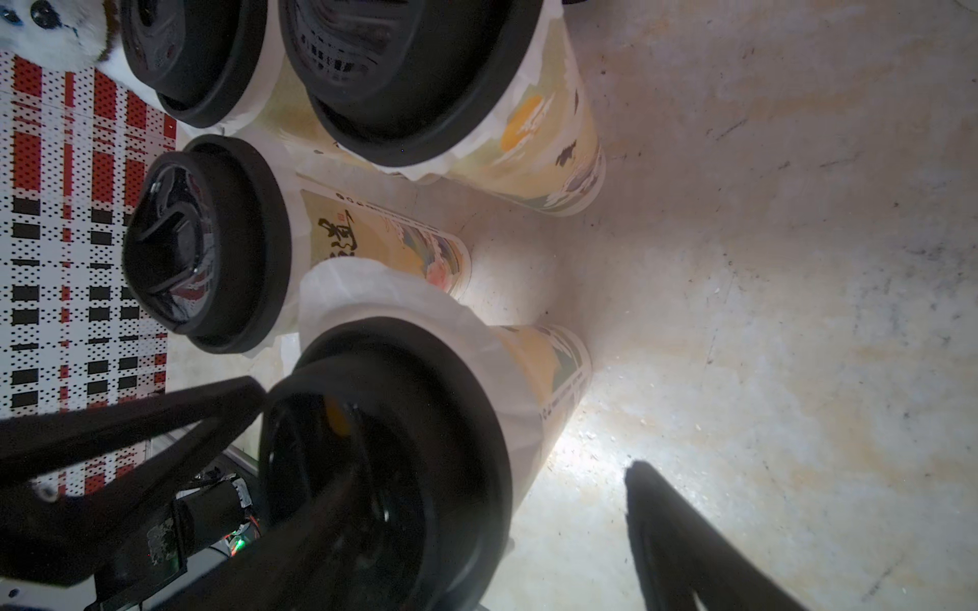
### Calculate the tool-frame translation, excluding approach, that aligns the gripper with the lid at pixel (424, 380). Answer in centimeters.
Left by 1.9 centimetres, then up by 3.0 centimetres.

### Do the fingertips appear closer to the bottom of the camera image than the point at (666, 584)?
No.

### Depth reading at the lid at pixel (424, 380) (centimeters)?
Approx. 9.1 centimetres.

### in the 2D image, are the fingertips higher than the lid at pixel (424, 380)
No.

